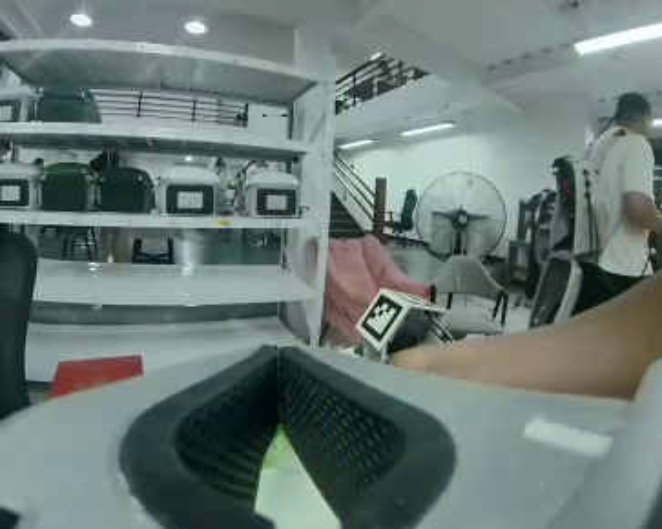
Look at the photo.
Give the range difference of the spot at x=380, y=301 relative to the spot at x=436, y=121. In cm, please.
-437

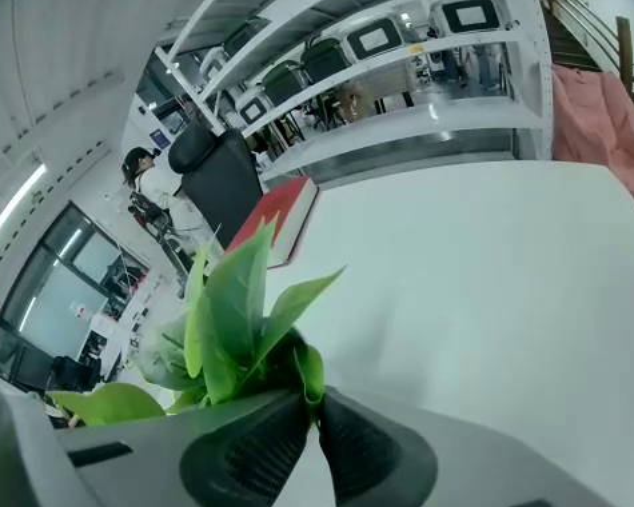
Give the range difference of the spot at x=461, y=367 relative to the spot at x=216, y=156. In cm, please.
-62

